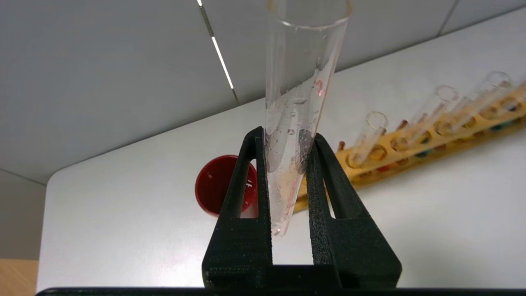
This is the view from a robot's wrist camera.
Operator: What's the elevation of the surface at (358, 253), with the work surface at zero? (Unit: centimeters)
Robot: 32.1 cm
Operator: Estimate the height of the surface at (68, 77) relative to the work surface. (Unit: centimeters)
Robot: 17.0 cm
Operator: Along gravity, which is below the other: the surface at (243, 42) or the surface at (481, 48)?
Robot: the surface at (481, 48)
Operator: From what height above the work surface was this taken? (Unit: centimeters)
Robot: 40.0 cm
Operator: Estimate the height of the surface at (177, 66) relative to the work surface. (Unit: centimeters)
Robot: 12.6 cm
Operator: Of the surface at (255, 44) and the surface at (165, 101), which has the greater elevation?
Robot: the surface at (255, 44)
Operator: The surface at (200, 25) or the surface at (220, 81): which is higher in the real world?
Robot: the surface at (200, 25)
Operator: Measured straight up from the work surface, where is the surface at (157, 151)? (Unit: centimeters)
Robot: 0.0 cm
